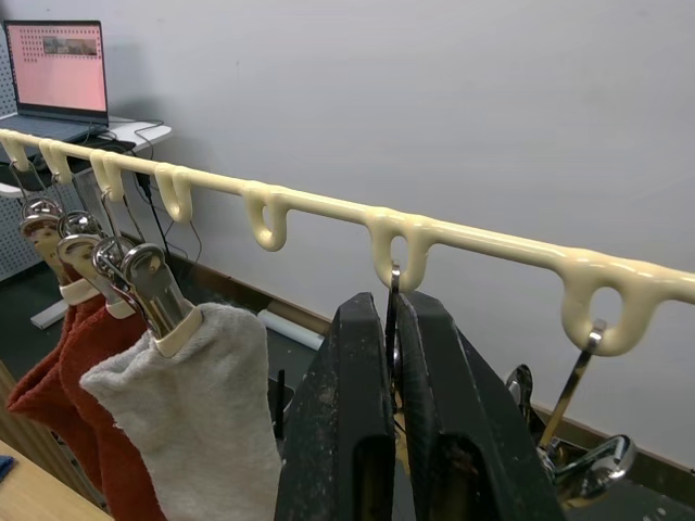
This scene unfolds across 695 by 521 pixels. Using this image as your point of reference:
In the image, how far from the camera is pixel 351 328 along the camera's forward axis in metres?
0.079

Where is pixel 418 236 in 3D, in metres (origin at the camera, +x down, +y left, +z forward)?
(-0.005, -0.017, 0.100)

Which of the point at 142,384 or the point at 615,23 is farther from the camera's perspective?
the point at 615,23

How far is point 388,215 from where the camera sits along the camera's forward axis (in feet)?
0.339

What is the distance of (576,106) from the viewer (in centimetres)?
62.8

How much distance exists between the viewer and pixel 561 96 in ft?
2.066

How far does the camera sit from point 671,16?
0.539m

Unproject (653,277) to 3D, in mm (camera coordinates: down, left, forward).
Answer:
(4, -59, 81)

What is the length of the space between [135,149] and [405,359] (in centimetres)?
96.7

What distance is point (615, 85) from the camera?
1.948 ft

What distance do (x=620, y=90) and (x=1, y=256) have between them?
1679mm

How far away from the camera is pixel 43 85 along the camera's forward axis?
3.308ft

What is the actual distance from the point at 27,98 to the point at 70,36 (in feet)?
0.728

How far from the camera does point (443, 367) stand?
69 mm

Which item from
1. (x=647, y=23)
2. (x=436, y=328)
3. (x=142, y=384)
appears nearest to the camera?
(x=436, y=328)

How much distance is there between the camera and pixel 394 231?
0.103 meters

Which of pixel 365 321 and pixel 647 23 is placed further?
pixel 647 23

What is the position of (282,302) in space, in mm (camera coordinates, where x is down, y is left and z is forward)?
(123, 177, 1171)

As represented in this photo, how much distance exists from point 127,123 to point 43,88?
225 millimetres

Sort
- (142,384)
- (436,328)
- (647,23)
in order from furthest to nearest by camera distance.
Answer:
(647,23)
(142,384)
(436,328)

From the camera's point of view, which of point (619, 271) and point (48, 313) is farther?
point (48, 313)

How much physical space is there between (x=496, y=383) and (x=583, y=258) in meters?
0.034

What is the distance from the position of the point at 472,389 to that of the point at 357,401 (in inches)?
0.72
